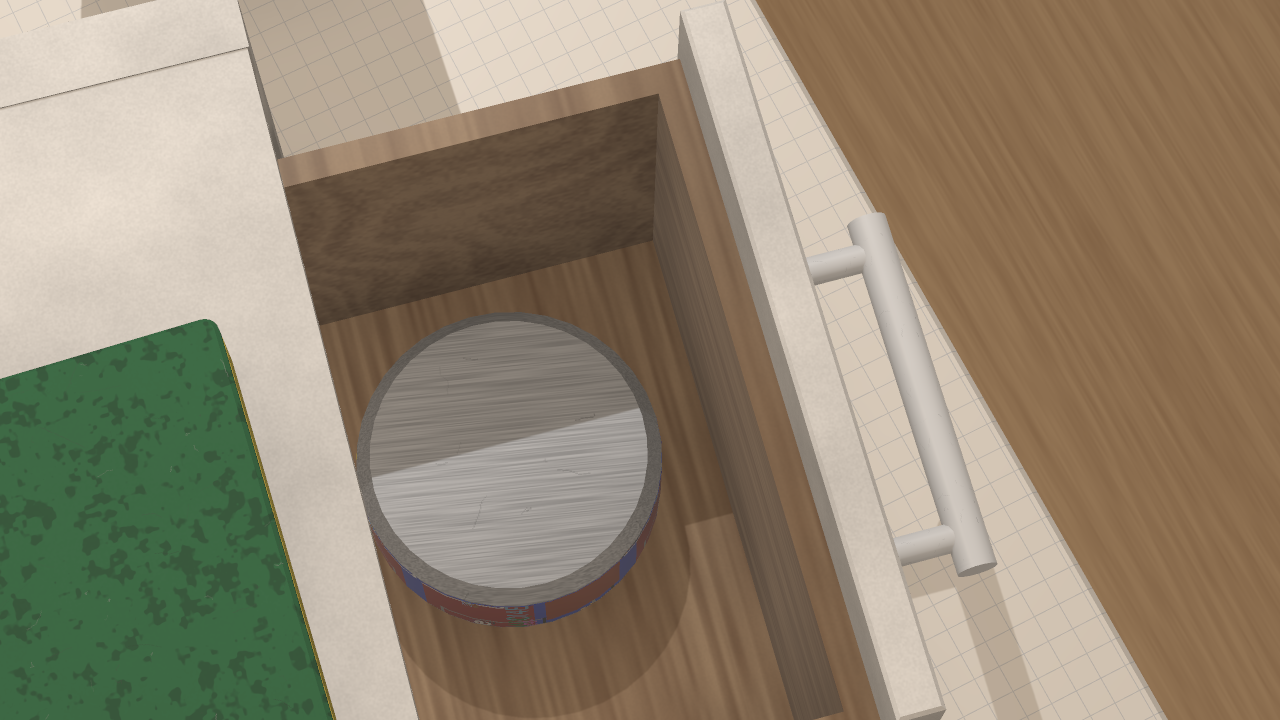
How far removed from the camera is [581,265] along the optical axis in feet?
2.783

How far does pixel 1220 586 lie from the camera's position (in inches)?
67.39

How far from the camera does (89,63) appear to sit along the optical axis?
696 mm

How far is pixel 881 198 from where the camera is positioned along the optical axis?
70.29 inches

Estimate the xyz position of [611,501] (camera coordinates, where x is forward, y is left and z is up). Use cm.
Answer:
(79.0, 0.8, -3.9)

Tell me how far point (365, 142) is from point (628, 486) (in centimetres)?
12.4

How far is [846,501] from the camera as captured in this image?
0.685 metres

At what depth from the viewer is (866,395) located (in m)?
0.859

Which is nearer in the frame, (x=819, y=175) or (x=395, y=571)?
(x=395, y=571)

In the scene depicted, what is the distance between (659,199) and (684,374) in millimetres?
59

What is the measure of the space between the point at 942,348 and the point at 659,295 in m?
0.088

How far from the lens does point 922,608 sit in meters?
0.839

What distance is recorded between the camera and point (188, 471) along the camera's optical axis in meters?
0.638

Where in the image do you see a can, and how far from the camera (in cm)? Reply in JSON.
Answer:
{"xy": [510, 469], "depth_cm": 79.3}

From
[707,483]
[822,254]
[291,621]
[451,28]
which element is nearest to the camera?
[291,621]

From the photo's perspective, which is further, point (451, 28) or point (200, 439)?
point (451, 28)

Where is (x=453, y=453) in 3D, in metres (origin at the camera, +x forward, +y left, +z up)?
(0.794, 0.052, -0.026)

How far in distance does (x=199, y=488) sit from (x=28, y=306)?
74 mm
